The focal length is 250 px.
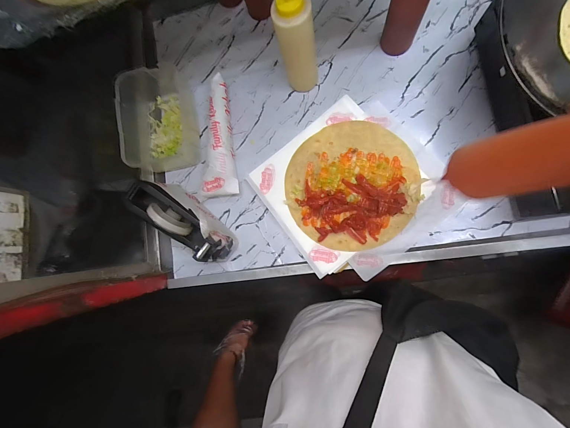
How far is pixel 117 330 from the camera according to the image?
5.801 feet

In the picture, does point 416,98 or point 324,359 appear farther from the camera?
point 416,98

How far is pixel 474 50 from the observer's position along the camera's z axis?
458mm

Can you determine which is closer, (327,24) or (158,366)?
(327,24)

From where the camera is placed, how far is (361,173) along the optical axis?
0.471 meters

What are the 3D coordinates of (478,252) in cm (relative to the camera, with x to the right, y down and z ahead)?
(34.0, 6.8, 44.3)

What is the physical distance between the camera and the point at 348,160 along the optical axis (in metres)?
0.483

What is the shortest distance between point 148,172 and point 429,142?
580 millimetres

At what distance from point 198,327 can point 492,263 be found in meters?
2.031

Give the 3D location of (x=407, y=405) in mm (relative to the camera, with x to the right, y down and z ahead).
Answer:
(118, 184, 242)

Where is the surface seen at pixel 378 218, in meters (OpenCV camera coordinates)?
(0.173, 0.008, 0.466)

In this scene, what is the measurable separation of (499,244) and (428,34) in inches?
16.02

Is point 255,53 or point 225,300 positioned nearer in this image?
point 255,53

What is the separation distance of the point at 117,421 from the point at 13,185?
1795mm

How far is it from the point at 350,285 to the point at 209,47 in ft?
4.262

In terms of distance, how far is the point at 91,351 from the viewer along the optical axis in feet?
5.277

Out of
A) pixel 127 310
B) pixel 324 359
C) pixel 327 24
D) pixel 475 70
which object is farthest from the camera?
pixel 127 310

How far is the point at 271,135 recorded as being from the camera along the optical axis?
0.531 m

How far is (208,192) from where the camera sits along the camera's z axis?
0.512 metres

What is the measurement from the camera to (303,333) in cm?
47.2

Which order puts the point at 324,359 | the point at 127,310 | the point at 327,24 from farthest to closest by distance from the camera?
1. the point at 127,310
2. the point at 327,24
3. the point at 324,359

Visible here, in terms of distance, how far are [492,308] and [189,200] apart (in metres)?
1.716

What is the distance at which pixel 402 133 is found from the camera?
0.474 metres
